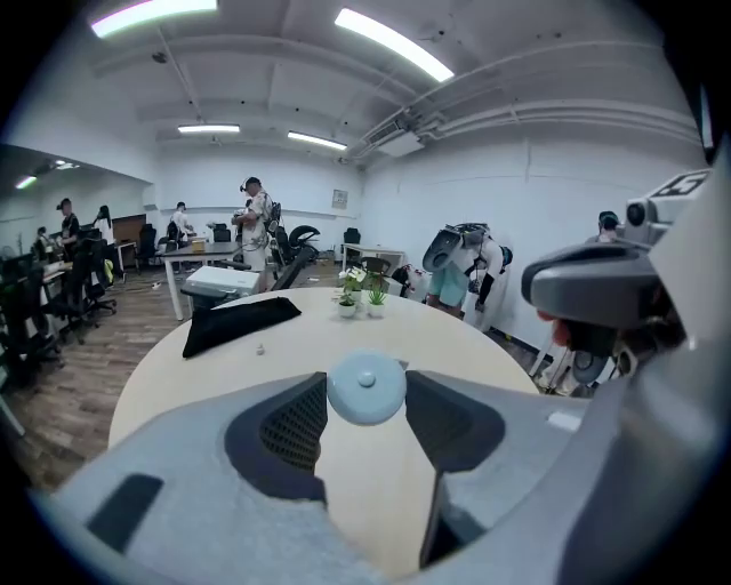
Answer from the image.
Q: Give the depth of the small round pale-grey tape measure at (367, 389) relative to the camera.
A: 9.5 centimetres
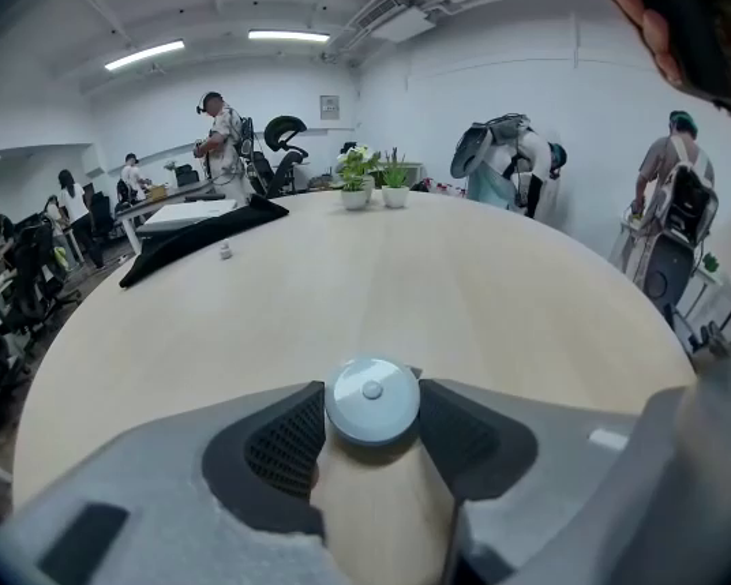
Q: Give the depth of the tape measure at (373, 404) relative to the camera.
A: 9.6 centimetres
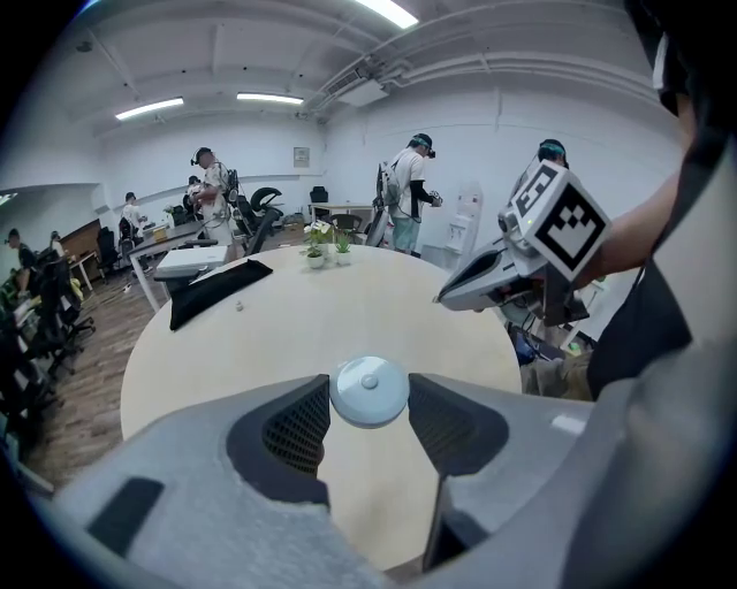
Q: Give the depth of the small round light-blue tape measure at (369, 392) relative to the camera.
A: 10.8 centimetres
